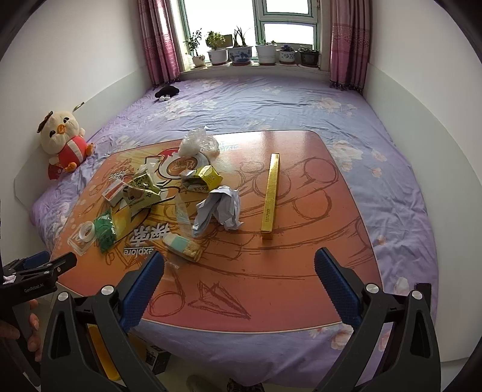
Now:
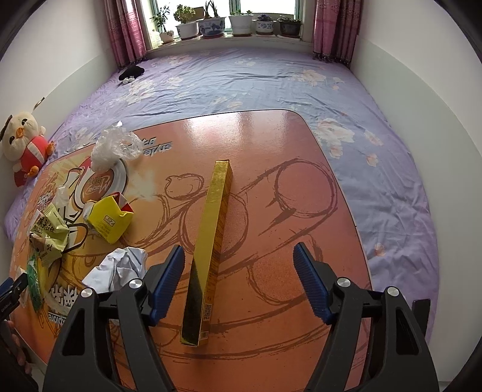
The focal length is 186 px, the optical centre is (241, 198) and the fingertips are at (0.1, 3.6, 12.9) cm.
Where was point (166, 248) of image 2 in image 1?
[246, 194]
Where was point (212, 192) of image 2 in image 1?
[272, 167]
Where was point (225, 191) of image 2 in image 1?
[278, 168]
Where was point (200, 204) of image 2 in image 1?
[263, 175]
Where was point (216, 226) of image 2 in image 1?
[276, 182]
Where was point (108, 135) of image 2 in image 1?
[195, 132]
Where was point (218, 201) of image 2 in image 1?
[276, 171]
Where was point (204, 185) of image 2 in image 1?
[264, 166]
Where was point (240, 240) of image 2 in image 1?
[288, 191]
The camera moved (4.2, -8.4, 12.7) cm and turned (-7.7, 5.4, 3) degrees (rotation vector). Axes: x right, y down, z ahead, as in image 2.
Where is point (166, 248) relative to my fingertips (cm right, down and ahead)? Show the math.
Same point in image 1: (246, 194)
Lens distortion: small
With the camera's turn undone = (246, 194) rotated by (7.7, -5.4, -3) degrees = (228, 169)
Parallax in y = 169 - 248 = -79 px
Pixels from centre = 169 - 198 = -29 px
Depth = (focal length · move down - pixels from centre · move ahead) / parallax = (186 · (-8.4) - (-29) · 12.7) / (-79) = (-1562.4 - (-368.3)) / (-79) = -1194.1 / (-79) = 15.1 cm
Right of the camera ≈ -6.6 cm
Down from the camera ≈ 4.4 cm
From the fingertips = (right, down, depth) - fingertips = (-6.6, 4.4, 15.1) - (0.1, 3.6, 12.9) = (-6.7, 0.8, 2.2) cm
Is that point where the fingertips would close? no
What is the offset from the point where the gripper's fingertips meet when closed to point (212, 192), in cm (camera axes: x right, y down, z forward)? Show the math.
Same point in image 1: (272, 167)
Lens distortion: small
With the camera's turn undone = (272, 167) rotated by (7.7, -5.4, -3) degrees = (253, 140)
Parallax in y = 140 - 192 = -52 px
Pixels from centre = 140 - 198 = -58 px
Depth = (focal length · move down - pixels from centre · move ahead) / parallax = (186 · (-8.4) - (-58) · 12.7) / (-52) = (-1562.4 - (-736.6)) / (-52) = -825.8 / (-52) = 15.9 cm
Right of the camera = (x - centre x) · depth / focal length = (212 - 241) · 15.9 / 186 = -2.5 cm
Down from the camera = (y - centre y) · depth / focal length = (192 - 198) · 15.9 / 186 = -0.5 cm
From the fingertips = (right, down, depth) - fingertips = (-2.5, -0.5, 15.9) - (0.1, 3.6, 12.9) = (-2.6, -4.1, 3.0) cm
Is that point where the fingertips would close? no
